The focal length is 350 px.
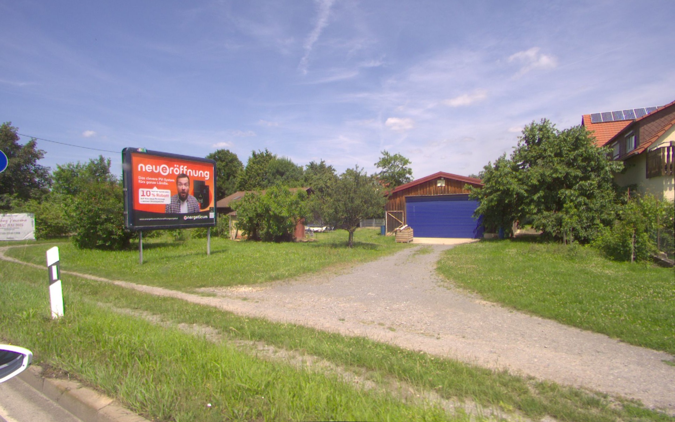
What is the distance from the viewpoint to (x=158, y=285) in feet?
30.7

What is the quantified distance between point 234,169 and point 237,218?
117ft

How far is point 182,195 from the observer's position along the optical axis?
1393cm

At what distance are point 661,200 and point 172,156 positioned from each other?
20.5m

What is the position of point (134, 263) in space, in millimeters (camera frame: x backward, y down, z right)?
(-12712, 1623, -7483)

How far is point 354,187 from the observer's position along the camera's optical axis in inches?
707

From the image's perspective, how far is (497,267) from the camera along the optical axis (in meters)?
11.1

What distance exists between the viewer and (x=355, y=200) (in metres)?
17.6

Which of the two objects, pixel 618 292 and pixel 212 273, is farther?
pixel 212 273

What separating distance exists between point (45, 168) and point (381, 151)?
46.7m

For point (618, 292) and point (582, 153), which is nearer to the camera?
point (618, 292)

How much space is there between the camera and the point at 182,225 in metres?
13.9

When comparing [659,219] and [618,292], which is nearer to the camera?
[618,292]

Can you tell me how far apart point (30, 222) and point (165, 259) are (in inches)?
714

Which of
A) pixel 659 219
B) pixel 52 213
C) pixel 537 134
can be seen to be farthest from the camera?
pixel 52 213

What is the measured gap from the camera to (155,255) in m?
14.8

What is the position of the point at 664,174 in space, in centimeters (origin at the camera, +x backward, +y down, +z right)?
(-1438, -170, 1363)

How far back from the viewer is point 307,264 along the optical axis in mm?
12976

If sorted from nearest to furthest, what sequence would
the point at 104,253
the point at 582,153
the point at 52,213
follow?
the point at 104,253 → the point at 582,153 → the point at 52,213

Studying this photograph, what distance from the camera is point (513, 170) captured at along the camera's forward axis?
20.9m

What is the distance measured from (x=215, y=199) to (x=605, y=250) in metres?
17.0

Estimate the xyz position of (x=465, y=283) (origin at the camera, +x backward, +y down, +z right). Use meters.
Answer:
(-9.40, 1.73, 3.47)

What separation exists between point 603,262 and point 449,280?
20.1ft
